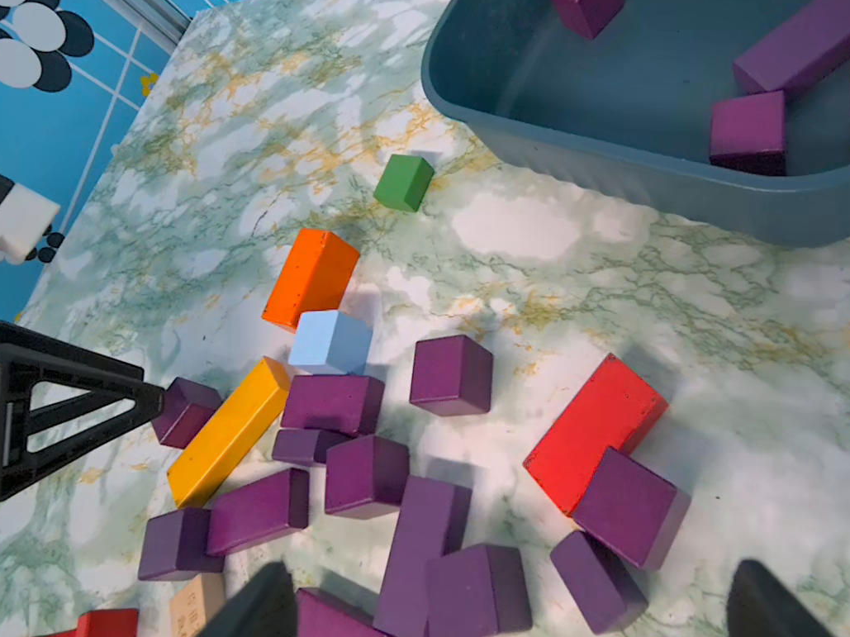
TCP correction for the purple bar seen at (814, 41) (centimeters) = 14.3 right, then 6.4 up
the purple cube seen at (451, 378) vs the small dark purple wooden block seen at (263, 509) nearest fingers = purple cube
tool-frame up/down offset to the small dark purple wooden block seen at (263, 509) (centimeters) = 14.6 down
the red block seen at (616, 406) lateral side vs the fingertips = right
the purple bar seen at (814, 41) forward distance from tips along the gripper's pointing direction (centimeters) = 20.9
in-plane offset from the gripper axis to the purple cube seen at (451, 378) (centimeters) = 2.2 left, then 6.5 down
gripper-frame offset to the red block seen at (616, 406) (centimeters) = 4.9 right, then 6.0 down, then 12.2 forward
